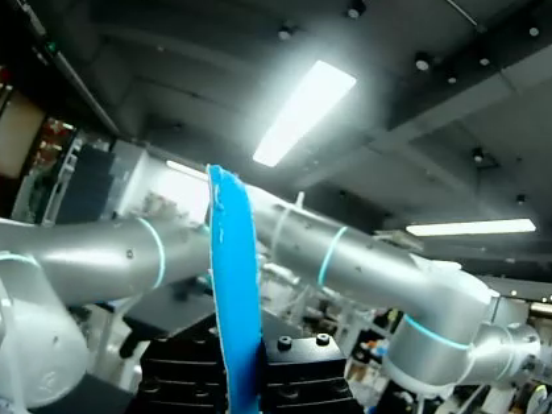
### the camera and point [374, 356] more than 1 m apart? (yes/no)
yes

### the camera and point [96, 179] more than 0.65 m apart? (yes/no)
yes

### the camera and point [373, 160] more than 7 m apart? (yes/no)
no

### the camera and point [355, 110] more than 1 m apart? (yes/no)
yes

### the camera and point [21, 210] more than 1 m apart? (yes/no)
yes

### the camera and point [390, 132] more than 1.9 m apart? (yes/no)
yes

